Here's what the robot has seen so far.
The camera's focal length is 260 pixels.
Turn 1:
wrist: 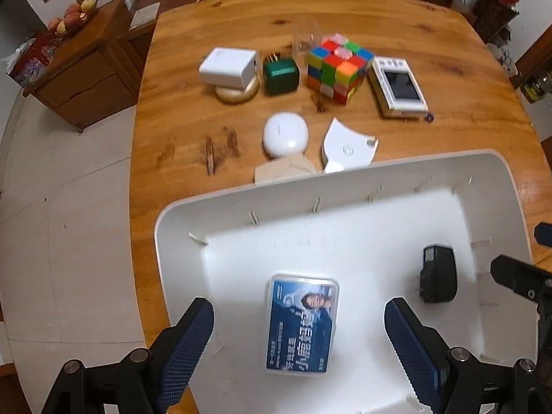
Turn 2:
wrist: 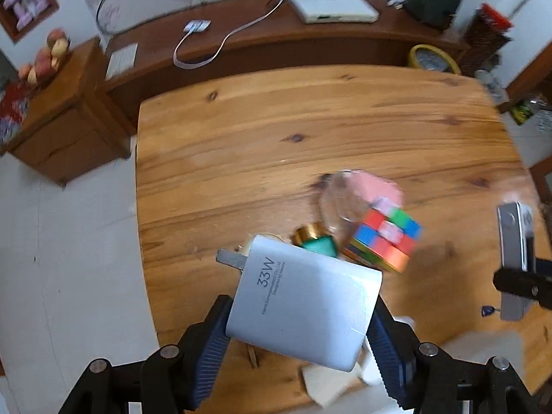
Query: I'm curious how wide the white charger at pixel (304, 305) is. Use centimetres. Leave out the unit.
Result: 5.2
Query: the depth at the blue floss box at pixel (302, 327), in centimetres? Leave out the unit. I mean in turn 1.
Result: 20.3
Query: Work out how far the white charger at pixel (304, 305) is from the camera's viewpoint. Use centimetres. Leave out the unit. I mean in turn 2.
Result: 9.3
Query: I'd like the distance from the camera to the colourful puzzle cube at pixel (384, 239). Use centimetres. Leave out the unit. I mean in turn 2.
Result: 23.2
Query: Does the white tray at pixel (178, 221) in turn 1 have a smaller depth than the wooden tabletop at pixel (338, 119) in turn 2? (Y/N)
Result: Y
